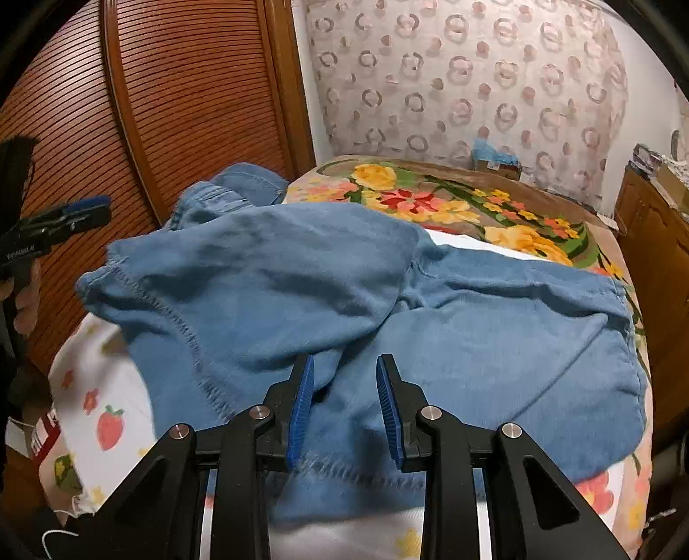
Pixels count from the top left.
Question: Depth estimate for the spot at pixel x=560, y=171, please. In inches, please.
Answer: 51.3 inches

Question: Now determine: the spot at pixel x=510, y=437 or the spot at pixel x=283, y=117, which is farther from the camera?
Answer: the spot at pixel x=283, y=117

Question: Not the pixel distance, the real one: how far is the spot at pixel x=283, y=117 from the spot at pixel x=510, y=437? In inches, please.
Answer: 53.3 inches

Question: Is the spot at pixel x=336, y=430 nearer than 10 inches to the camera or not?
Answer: yes

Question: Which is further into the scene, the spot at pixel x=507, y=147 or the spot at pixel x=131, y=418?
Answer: the spot at pixel x=507, y=147

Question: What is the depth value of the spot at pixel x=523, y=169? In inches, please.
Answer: 57.5 inches

